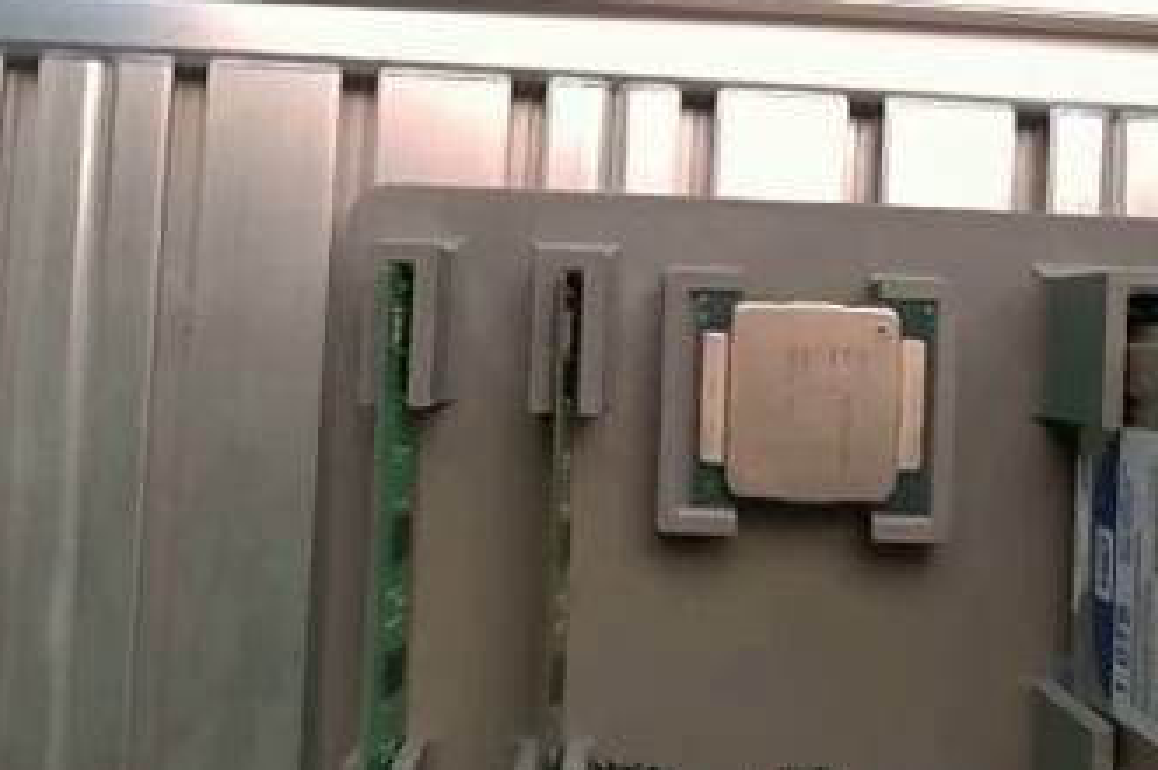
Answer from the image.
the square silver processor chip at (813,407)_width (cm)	3.8
